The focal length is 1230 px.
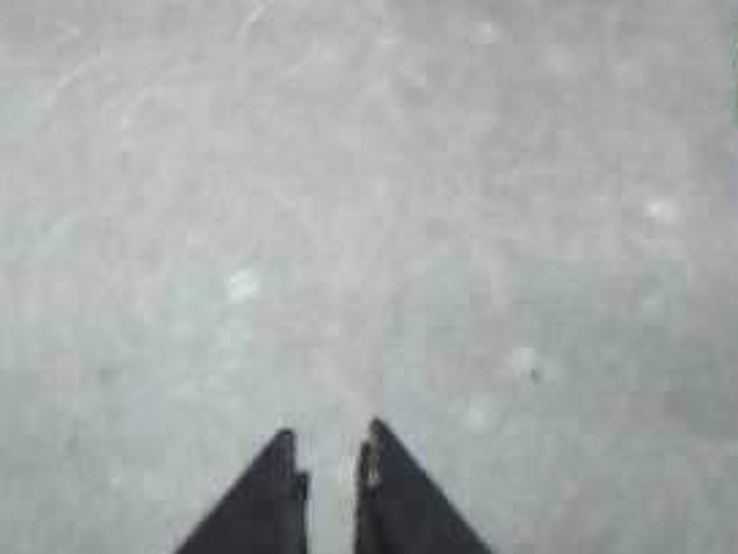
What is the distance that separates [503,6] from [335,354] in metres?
0.141

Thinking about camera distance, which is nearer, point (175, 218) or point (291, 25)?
point (175, 218)

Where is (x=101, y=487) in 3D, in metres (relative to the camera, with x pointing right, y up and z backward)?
(-0.063, -0.049, -0.294)

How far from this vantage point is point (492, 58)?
0.384 m

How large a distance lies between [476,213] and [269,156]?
6.1 centimetres

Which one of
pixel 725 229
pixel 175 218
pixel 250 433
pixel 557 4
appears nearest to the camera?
pixel 250 433

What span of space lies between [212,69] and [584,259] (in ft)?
0.402

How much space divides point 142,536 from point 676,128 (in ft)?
0.664

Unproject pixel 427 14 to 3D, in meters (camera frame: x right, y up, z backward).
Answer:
(0.019, 0.084, -0.389)

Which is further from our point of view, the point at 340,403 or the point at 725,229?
the point at 725,229

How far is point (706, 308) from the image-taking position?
0.348 metres

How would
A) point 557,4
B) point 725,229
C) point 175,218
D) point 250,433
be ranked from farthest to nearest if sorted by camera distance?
1. point 557,4
2. point 725,229
3. point 175,218
4. point 250,433

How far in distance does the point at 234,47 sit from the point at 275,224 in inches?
2.54

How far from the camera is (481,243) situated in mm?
347

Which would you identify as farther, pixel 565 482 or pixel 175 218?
pixel 175 218

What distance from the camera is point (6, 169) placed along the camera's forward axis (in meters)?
0.334

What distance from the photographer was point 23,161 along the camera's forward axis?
336 millimetres

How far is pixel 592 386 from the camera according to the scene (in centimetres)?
32.9

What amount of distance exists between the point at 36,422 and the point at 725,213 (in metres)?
0.204

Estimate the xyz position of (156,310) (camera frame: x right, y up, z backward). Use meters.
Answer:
(-0.055, -0.009, -0.320)

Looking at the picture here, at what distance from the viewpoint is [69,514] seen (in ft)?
0.949

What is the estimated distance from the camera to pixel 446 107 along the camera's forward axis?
37.0cm

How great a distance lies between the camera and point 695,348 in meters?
0.341
